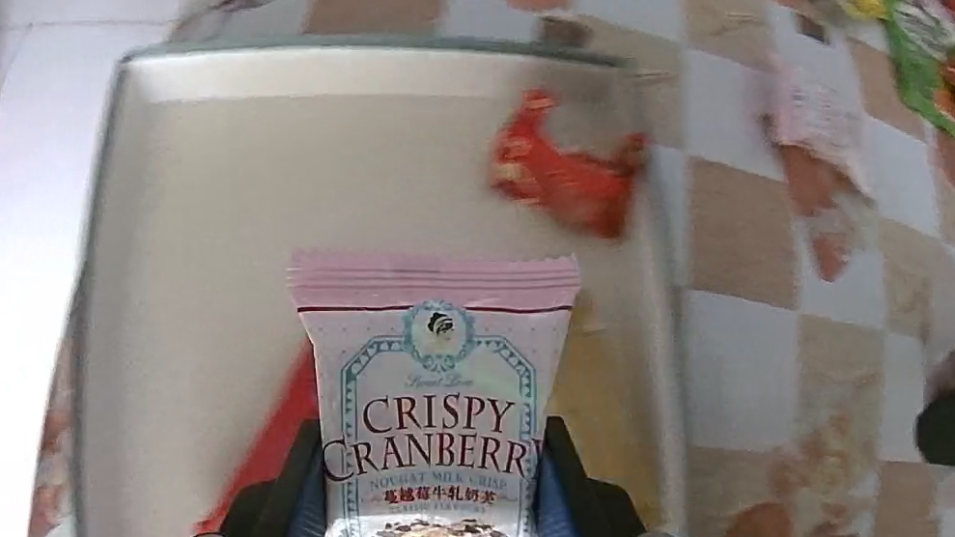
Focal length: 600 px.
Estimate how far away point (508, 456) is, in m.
0.11
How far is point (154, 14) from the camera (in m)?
0.92
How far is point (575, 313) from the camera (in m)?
0.22
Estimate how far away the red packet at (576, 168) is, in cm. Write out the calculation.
Actual size ~ 5.7 cm
Opposite edges: (498, 133), (633, 194)
Size in pixels = sqrt((633 - 498)**2 + (194 - 133)**2) = 148 px
Distance = focal length * actual size / size in pixels = 600 * 5.7 / 148 = 23.1 cm
